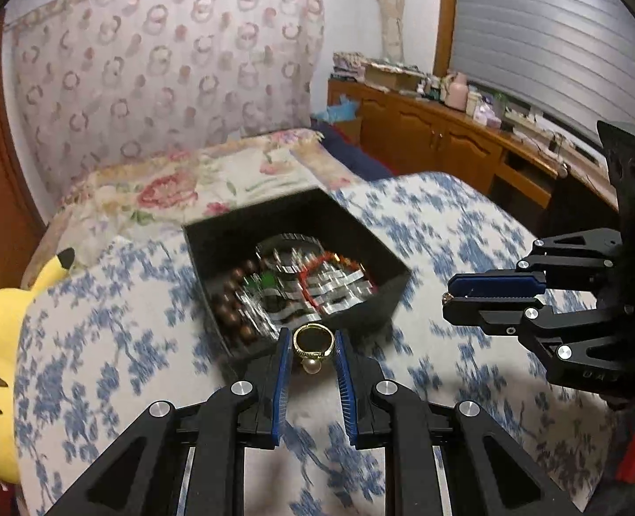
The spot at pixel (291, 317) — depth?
18.7 centimetres.
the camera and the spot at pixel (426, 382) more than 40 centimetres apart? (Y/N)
N.
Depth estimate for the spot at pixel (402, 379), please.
17.4 centimetres.
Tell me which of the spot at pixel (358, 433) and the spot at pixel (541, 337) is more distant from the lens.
The spot at pixel (541, 337).
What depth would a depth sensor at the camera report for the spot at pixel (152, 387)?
15.5 centimetres.
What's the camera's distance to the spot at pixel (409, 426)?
6.0 centimetres.
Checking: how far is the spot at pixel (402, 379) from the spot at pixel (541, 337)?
10.9 centimetres.
